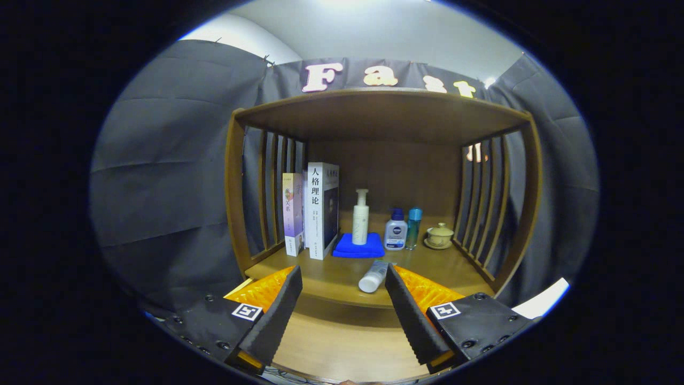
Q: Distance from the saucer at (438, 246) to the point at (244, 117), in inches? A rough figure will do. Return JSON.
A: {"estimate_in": 24}
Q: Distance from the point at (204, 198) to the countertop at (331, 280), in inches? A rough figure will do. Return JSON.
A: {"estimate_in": 29}
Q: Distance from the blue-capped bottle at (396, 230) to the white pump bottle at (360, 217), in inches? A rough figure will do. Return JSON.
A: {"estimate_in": 4}
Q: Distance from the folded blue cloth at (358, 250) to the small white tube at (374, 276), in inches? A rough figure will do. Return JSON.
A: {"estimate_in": 6}
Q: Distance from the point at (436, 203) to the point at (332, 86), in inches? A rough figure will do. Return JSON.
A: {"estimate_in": 45}
